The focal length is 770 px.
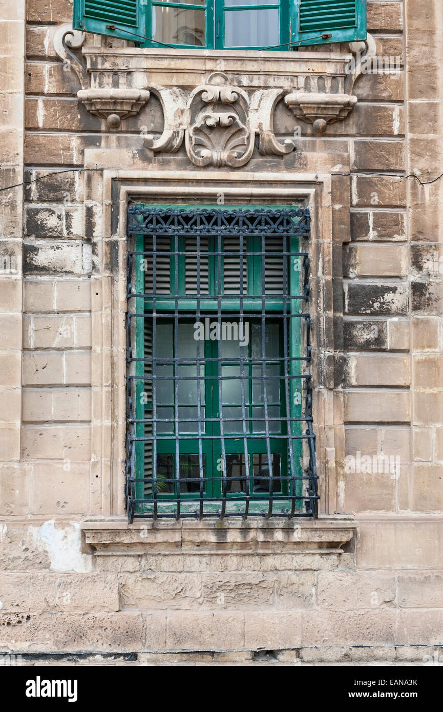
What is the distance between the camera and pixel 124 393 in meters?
6.23

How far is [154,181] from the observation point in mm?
6359

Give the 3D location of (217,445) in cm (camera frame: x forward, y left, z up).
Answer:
(648, 3, -75)

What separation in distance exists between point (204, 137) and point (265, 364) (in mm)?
1961

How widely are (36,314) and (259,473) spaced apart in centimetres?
226

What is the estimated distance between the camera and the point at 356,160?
6508 millimetres

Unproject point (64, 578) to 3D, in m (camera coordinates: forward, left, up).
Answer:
(6.05, 1.23, -1.74)

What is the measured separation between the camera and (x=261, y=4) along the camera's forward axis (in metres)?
6.73

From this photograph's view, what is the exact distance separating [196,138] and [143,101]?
0.53 meters

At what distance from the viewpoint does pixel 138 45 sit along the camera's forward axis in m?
6.47

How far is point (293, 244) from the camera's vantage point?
6.55 m

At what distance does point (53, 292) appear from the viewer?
6.27 metres

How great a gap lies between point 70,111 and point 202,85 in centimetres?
111

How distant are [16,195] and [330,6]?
3.04 metres

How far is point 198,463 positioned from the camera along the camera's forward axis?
630 centimetres

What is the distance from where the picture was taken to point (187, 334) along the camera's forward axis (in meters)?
6.58

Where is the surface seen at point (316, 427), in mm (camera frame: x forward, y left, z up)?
(6301, -775, -581)

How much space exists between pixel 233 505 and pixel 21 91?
12.4ft
